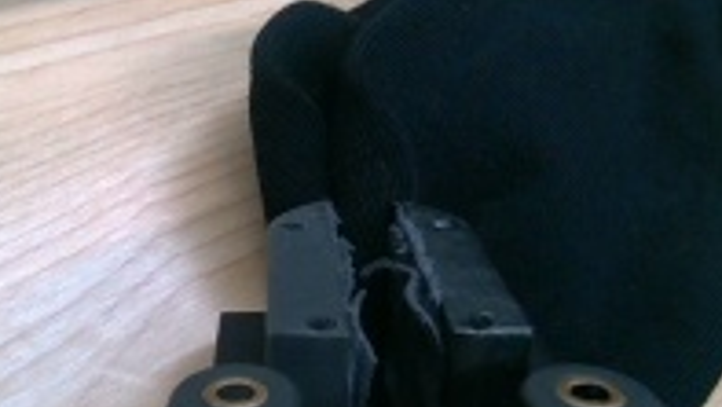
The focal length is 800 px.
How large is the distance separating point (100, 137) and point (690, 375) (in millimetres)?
98

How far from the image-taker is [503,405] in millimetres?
77

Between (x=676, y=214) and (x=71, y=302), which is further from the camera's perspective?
(x=676, y=214)

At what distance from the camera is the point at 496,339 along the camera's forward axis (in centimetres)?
7.6

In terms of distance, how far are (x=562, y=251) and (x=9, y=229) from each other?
0.082m

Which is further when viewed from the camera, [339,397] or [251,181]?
[251,181]

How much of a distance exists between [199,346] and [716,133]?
104mm

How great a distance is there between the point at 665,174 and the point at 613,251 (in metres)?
0.025

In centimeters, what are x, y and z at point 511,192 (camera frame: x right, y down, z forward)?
(2.3, -0.2, 12.7)

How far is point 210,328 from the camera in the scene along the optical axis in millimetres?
111

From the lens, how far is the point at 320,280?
0.280ft

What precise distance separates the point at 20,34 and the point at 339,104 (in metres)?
0.051

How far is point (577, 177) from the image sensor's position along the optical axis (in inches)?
5.53

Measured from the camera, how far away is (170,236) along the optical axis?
0.380ft

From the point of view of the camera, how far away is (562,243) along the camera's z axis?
5.01 inches

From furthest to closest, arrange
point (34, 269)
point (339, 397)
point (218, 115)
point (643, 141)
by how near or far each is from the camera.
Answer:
point (643, 141) > point (218, 115) > point (34, 269) > point (339, 397)

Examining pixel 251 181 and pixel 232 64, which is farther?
pixel 232 64

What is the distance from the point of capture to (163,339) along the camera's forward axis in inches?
4.22

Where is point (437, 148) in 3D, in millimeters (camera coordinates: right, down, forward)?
(11, -8, 122)

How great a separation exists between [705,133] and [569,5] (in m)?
0.034

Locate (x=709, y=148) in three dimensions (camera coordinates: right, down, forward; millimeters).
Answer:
(63, -10, 152)

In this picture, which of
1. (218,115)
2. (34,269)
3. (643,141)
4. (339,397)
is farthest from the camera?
(643,141)

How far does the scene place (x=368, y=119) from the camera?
118 mm
